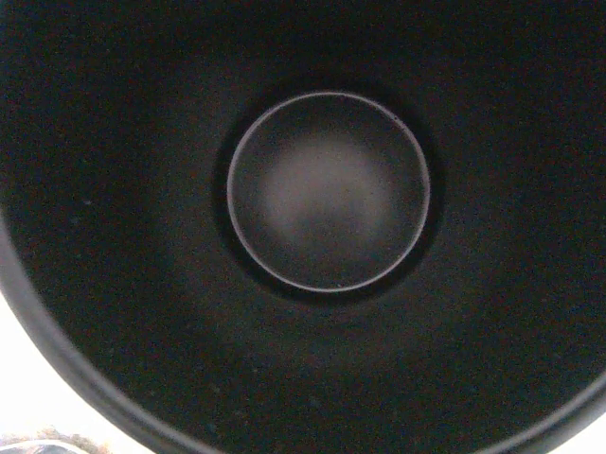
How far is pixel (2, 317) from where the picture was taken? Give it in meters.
0.176 meters

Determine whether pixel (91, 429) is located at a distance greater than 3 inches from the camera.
Yes

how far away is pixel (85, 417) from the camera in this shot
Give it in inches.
7.0 inches

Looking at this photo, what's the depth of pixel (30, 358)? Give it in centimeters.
17.7 centimeters

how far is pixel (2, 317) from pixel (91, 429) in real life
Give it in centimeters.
6.9 centimeters

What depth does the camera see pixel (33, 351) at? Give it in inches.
7.0 inches

